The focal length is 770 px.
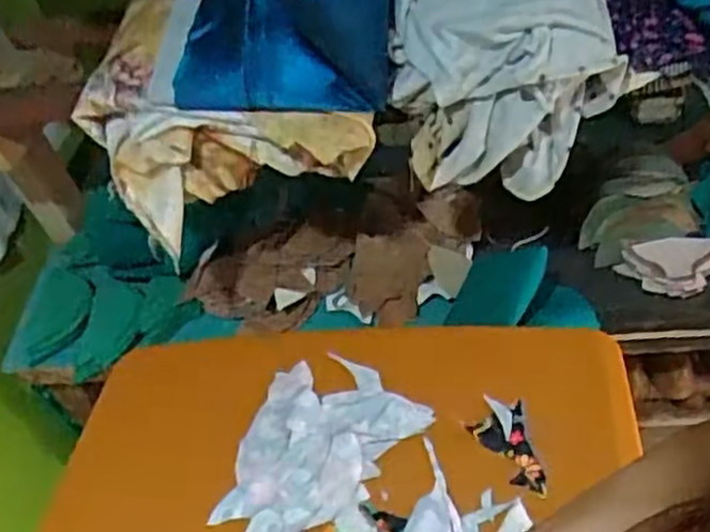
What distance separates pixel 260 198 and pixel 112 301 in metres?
0.206

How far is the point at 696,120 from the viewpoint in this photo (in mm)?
954

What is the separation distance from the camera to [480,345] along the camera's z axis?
660 millimetres

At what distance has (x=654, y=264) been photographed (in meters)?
0.761

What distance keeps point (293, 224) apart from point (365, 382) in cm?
30.0

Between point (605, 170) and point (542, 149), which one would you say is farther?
point (605, 170)

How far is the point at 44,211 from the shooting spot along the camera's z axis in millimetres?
985

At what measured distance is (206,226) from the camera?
0.967m

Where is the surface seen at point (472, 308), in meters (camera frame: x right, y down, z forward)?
(0.126, 0.046, 0.809)

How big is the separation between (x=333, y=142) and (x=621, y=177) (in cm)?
36.7

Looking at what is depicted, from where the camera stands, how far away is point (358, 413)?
64.4 centimetres

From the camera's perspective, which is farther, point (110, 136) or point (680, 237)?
point (680, 237)

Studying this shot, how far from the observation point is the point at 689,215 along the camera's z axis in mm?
815

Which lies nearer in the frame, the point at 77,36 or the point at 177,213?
the point at 177,213

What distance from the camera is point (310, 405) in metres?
0.653

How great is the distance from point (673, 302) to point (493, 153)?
0.268m

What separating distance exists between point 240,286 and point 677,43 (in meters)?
0.514

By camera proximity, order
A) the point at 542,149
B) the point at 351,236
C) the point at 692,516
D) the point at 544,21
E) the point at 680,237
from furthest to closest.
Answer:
1. the point at 351,236
2. the point at 680,237
3. the point at 542,149
4. the point at 544,21
5. the point at 692,516

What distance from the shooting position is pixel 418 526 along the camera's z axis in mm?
553

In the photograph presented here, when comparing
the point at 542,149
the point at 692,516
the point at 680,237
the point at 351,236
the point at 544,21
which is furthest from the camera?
the point at 351,236

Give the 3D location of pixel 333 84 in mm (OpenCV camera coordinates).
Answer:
(-15, -147, 636)

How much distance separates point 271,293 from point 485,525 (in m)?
0.401

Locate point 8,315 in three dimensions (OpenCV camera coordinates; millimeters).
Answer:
(-424, 63, 1016)
